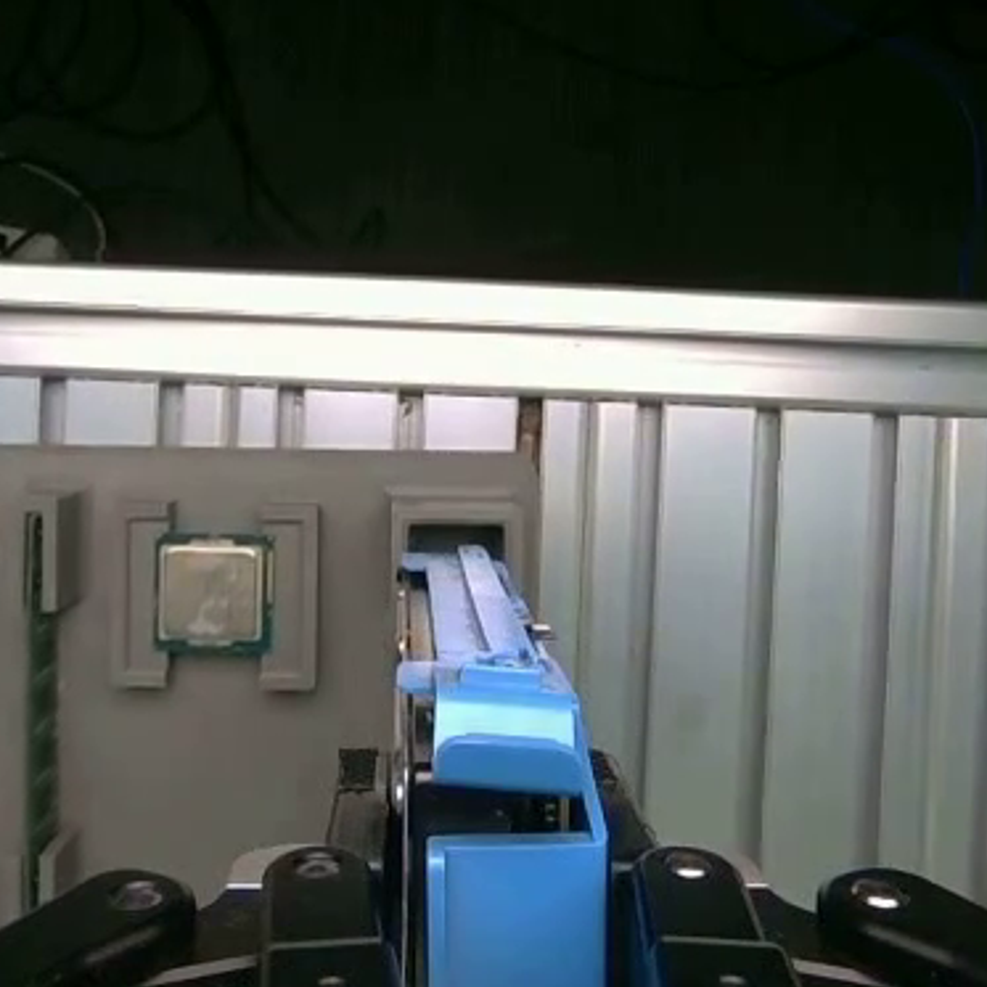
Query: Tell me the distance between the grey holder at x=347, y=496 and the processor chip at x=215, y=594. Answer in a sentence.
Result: The distance is about 52 millimetres.
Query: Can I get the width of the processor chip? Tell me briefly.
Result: roughly 36 millimetres
